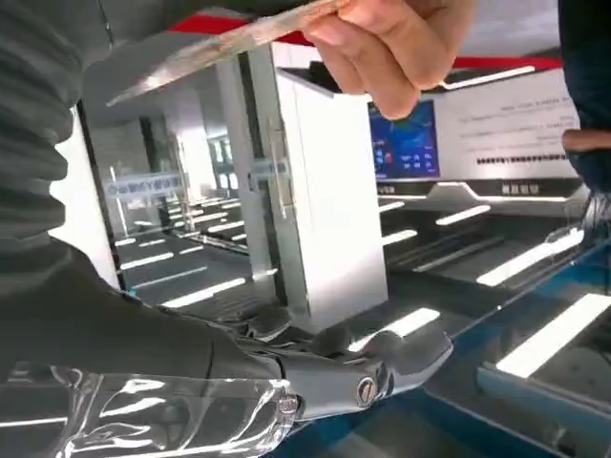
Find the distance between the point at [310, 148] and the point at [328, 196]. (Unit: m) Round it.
0.4 metres
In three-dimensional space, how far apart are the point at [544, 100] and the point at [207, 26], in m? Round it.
5.9 metres
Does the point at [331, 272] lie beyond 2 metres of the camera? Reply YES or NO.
YES
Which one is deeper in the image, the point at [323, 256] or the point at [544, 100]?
the point at [544, 100]
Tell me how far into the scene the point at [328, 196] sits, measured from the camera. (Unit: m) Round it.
3.3 metres
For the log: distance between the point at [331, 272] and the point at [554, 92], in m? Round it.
4.5 metres
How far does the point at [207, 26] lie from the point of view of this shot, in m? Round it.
1.1 metres
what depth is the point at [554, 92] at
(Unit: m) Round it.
5.5 metres
